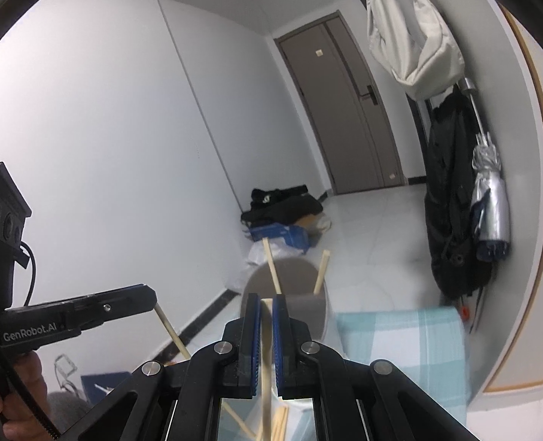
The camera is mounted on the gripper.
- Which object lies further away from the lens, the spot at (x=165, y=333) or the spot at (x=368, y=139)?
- The spot at (x=368, y=139)
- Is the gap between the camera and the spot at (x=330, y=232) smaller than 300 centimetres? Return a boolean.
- True
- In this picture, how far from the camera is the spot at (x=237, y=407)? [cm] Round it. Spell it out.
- Twenty-six centimetres
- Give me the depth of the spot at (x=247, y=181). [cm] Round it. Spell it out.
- One hundred sixty-five centimetres
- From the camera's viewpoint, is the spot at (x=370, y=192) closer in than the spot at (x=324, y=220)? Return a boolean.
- False
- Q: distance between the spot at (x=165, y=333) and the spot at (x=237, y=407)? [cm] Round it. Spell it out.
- Ninety-four centimetres
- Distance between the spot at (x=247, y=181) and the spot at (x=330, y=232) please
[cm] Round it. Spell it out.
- Seventy-four centimetres
